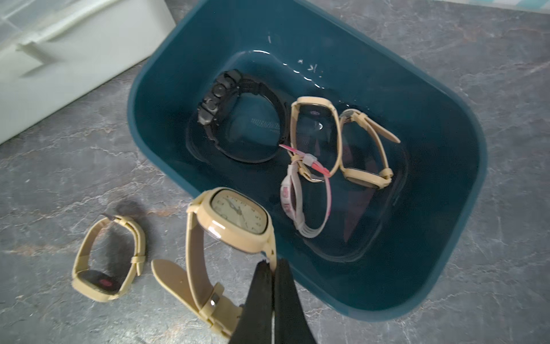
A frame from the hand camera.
Prompt: Tell me the width of the watch @ x=94, y=283 in the real world. Roughly is fine.
Response: 5 cm.

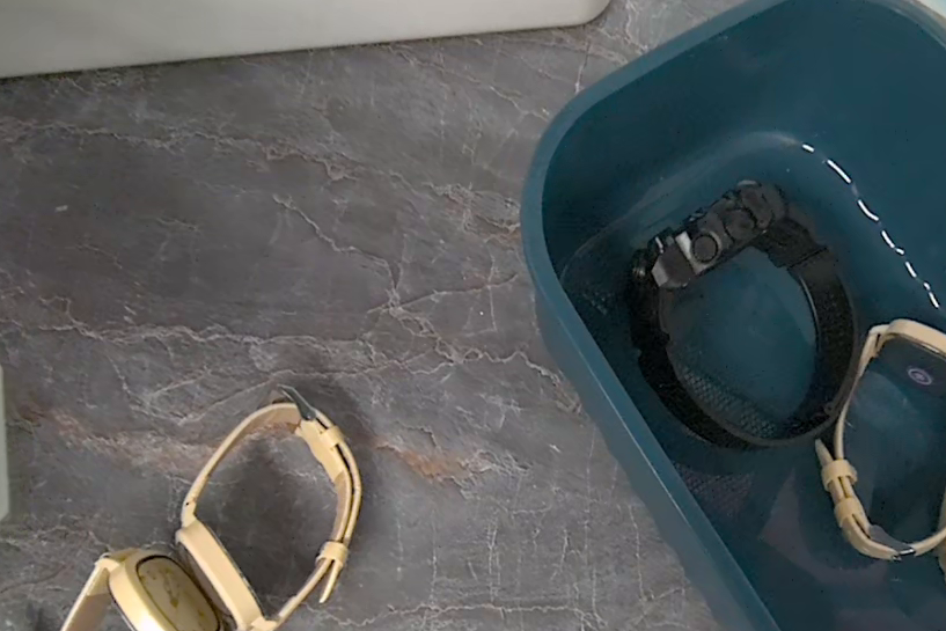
Prompt: Tell me the width of the black watch in the real world. Roughly is fine.
Response: 8 cm.

